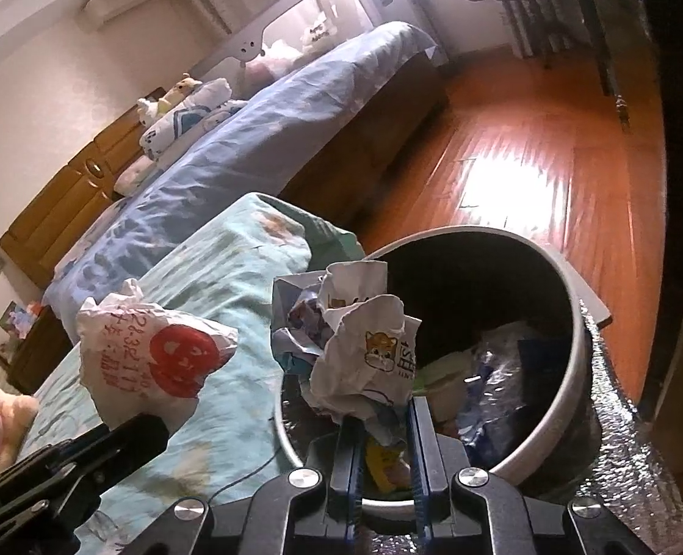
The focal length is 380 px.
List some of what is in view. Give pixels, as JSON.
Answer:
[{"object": "cream wall", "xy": [8, 72]}]

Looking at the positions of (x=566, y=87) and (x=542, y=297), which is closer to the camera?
(x=542, y=297)

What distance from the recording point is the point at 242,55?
83.30 inches

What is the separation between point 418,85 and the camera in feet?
4.950

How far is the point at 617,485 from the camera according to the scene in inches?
9.56

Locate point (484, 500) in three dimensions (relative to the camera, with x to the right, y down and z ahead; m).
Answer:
(0.029, 0.047, 0.064)

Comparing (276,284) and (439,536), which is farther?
(276,284)

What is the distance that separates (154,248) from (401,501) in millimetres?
737

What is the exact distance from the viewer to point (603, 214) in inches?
29.28

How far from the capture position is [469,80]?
1899mm

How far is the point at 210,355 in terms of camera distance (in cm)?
15.6

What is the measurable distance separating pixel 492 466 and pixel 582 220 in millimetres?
822

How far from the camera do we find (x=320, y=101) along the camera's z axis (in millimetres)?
1074

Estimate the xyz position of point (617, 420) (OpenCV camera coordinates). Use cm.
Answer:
(28.4, 14.4, 29.1)

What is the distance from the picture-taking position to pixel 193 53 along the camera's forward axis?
2.862 metres

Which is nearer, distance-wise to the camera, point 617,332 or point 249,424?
point 249,424

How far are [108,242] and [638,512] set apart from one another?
100.3 cm
